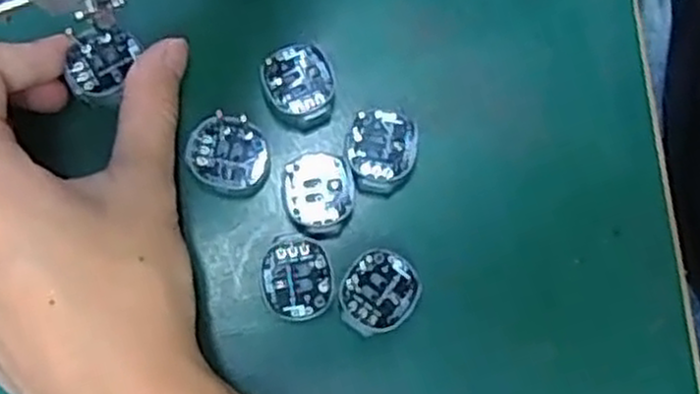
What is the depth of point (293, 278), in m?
0.264
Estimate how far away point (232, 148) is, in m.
0.272
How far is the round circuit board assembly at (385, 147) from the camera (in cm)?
27.6
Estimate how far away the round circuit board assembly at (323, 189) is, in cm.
27.1
